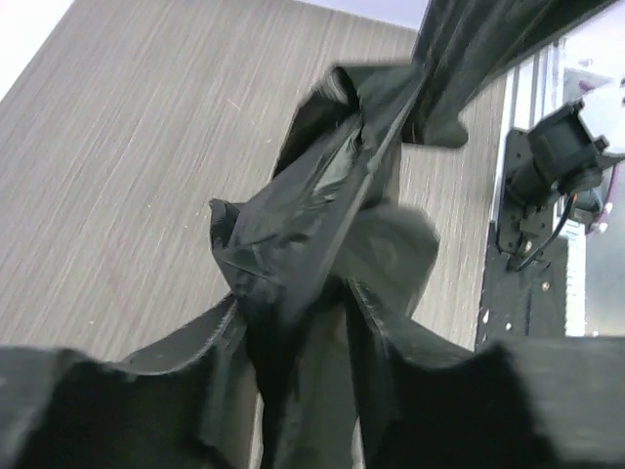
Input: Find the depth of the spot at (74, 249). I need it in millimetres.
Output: 468 millimetres
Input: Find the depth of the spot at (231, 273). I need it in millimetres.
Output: 119 millimetres
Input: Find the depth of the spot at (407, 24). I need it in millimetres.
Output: 635 millimetres
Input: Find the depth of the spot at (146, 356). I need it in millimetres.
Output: 73 millimetres
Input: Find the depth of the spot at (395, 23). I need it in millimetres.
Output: 634 millimetres
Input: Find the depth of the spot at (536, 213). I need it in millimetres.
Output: 505 millimetres
